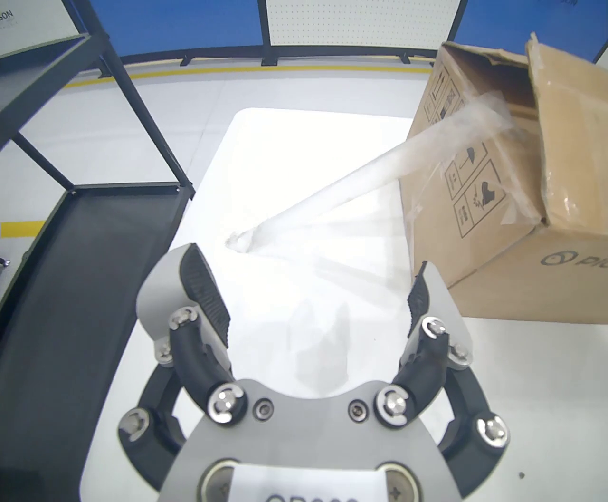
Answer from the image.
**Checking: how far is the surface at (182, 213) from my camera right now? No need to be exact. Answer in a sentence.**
The depth at the surface at (182, 213) is 0.6 meters.

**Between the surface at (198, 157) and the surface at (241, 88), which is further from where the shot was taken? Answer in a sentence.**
Between the surface at (241, 88) and the surface at (198, 157), the greater distance from the camera belongs to the surface at (241, 88).

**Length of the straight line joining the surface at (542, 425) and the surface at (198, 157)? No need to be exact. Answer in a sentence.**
The direct distance between the surface at (542, 425) and the surface at (198, 157) works out to 1.6 meters.

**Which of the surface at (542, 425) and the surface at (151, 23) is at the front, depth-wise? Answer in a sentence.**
Of the two, the surface at (542, 425) and the surface at (151, 23), the one nearest the camera is the surface at (542, 425).

